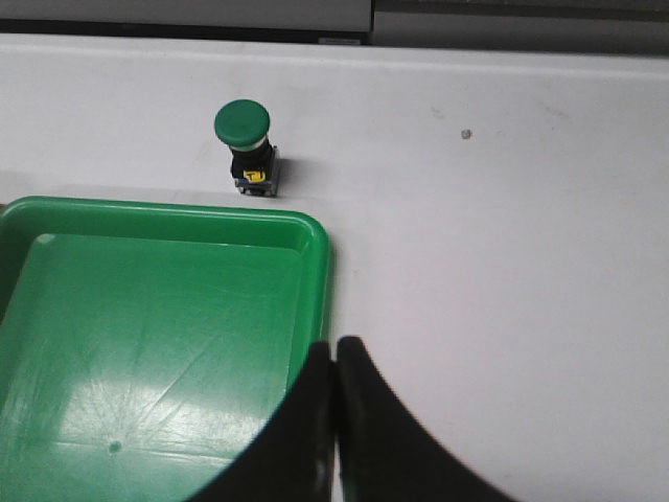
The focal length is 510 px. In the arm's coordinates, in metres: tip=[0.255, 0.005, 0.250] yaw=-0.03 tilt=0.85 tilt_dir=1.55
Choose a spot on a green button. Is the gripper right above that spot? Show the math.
Green button: pixel (243, 120)
Where the gripper would land: (353, 466)
Error right in the image ≈ -0.065 m
Error up in the image ≈ 0.209 m
Image right, in the arm's axes = (cos(yaw), sin(yaw)) = (cos(-0.03), sin(-0.03)) = (1.000, -0.030)
Image up, in the arm's axes = (-sin(yaw), cos(yaw)) = (0.030, 1.000)
Move = error right · image right + error up · image up = -0.065 · (1.000, -0.030) + 0.209 · (0.030, 1.000) = (-0.059, 0.211) m
Target = tip + move = (0.255, 0.005) + (-0.059, 0.211) = (0.196, 0.216) m
Distance to move = √((-0.059)² + 0.211²) = 0.219 m
Lined up (within 0.02 m)? 0.219 ≥ 0.02, so no
